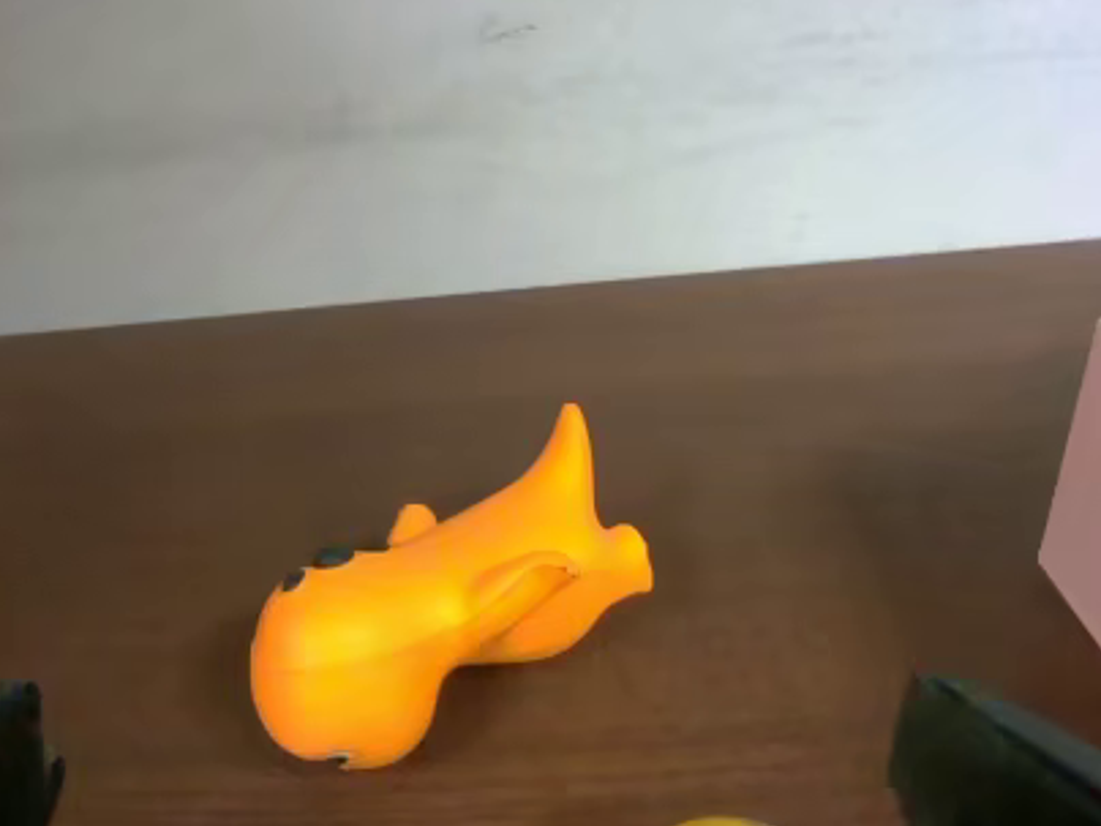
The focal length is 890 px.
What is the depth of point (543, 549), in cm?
29.0
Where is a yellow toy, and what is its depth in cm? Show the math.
Pixel: (489, 584)
Edge pixels: (262, 716), (595, 513)
Size in pixels = √((595 - 262)² + (716 - 513)²) = 390 px
Real size ≈ 12.7 cm
Distance from the camera = focal length · real size / size in pixels = 890 · 12.7 / 390 = 29.0 cm
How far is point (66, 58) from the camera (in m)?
0.561
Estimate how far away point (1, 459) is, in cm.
50.2
